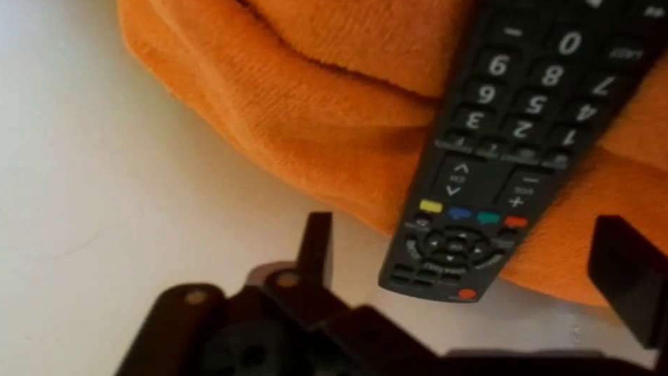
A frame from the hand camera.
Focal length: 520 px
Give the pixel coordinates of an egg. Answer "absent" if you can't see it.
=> absent
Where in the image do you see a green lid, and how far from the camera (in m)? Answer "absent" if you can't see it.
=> absent
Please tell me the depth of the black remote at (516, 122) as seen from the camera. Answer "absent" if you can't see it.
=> The camera is 0.149 meters from the black remote at (516, 122).
